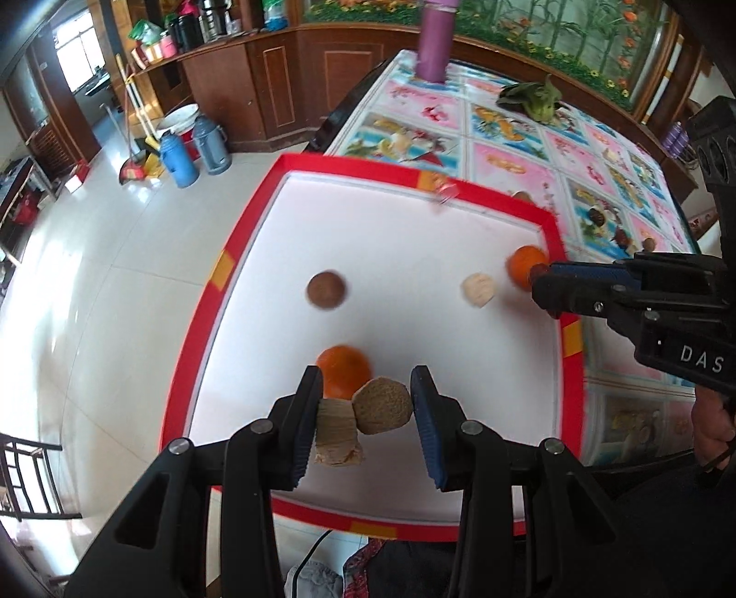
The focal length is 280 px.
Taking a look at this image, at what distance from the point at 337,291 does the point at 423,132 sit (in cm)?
26.9

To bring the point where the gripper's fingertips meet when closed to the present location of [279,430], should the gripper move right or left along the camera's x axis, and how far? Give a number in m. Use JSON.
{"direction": "left", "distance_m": 0.025}

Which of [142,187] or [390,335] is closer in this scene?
[390,335]

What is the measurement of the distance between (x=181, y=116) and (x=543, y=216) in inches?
74.00

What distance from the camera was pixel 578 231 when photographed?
259 mm

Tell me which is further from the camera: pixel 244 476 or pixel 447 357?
pixel 447 357

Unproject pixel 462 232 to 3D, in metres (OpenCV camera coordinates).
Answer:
(0.084, -0.062, 0.230)

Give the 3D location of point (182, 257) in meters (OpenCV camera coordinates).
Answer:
(-0.833, -0.211, 1.088)

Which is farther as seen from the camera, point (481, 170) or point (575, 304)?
point (481, 170)

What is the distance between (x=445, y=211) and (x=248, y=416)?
0.23m

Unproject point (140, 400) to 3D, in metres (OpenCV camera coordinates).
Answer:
(-0.895, 0.389, 0.816)

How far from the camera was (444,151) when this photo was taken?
0.981ft

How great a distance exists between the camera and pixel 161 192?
4.212 feet

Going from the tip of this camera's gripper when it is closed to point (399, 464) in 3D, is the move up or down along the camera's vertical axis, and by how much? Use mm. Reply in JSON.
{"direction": "down", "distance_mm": 62}

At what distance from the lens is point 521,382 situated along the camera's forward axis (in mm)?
174

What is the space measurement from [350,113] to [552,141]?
34.3 cm

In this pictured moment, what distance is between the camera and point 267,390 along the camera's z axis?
0.17 m

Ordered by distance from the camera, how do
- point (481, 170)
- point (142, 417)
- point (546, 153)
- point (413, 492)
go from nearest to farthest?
point (413, 492), point (481, 170), point (546, 153), point (142, 417)

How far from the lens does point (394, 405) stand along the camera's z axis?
109 mm

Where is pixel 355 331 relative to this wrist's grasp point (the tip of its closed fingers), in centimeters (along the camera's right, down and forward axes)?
(-0.6, -1.6, 5.4)

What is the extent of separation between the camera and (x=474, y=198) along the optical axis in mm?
232

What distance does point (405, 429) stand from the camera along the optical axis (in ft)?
0.52

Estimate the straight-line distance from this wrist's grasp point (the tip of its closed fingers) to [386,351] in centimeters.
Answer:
5.1

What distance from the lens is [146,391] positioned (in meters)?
0.83

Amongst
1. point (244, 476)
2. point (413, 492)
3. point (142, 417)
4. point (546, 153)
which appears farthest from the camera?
point (142, 417)

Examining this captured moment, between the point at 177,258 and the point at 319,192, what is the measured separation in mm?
1187

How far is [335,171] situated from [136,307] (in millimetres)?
1259
